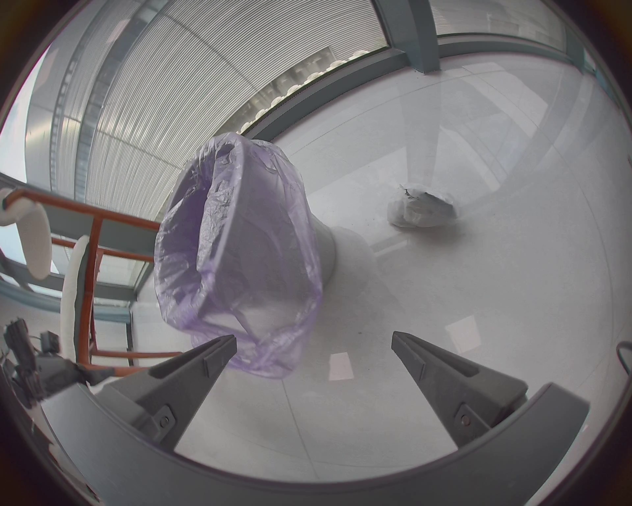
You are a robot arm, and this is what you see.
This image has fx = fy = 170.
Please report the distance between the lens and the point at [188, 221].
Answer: Close to 23 centimeters.
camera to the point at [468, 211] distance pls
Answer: I'd say 22 centimeters.
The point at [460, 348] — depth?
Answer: 19 centimeters, roughly.
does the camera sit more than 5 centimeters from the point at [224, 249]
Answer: yes
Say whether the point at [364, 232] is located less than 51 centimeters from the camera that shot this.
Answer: yes
